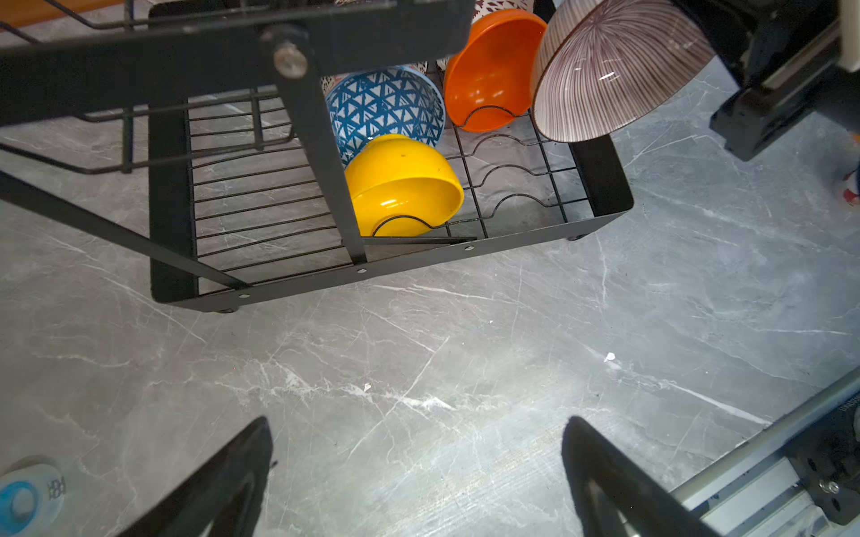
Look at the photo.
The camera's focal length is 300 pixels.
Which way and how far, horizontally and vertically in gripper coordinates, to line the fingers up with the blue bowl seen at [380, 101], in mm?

37 mm left / 87 mm up

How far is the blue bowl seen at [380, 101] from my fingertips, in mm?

262 mm

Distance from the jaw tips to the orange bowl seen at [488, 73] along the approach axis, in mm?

310 mm

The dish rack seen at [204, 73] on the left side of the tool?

yes

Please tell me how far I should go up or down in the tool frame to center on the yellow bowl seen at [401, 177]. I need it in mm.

43 mm up

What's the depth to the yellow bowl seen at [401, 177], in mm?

212 mm

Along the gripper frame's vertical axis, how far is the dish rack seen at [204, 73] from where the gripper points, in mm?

94 mm up

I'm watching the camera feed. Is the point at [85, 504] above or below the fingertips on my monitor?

below

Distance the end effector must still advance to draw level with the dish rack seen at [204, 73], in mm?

27 mm

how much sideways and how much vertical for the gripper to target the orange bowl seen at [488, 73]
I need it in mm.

71 mm right / 113 mm up

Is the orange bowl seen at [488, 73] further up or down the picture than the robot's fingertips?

up

